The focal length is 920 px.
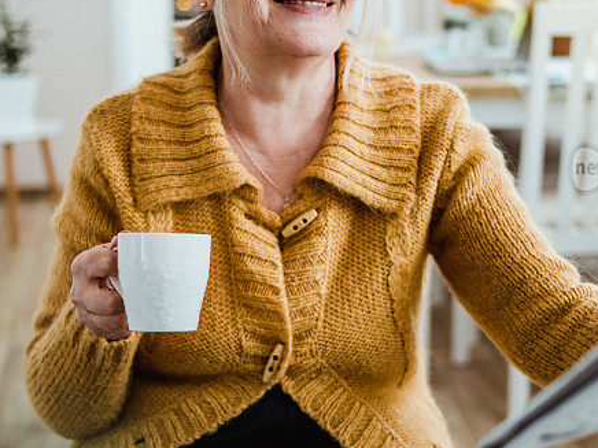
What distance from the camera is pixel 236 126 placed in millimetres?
1136

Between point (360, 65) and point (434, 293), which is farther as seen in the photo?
point (434, 293)

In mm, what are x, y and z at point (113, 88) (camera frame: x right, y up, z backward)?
(-864, 633, -4304)

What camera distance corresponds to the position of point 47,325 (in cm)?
107

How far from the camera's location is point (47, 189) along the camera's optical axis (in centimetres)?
443

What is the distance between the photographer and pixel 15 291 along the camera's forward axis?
3096 mm

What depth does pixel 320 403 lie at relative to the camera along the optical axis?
1020 millimetres

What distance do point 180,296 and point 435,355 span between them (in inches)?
74.6

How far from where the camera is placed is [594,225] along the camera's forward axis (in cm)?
226

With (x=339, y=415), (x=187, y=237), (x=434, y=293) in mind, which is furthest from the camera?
(x=434, y=293)

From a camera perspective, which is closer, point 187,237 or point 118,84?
point 187,237

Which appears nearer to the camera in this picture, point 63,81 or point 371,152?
point 371,152

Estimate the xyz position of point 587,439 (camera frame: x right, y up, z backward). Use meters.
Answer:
(0.63, -0.47, -2.04)

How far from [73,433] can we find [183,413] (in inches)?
5.9

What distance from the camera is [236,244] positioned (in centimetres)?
103

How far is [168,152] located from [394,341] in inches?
13.5

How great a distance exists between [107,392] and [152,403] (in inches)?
2.6

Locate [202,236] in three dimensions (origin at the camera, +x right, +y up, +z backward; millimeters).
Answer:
(-76, -9, -737)

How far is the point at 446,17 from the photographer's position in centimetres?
328

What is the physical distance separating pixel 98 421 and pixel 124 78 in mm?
3467

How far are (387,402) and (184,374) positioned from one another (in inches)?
9.3

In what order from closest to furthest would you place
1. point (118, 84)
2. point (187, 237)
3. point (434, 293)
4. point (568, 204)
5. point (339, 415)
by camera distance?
point (187, 237) → point (339, 415) → point (568, 204) → point (434, 293) → point (118, 84)

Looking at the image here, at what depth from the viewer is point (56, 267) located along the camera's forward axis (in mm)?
1072
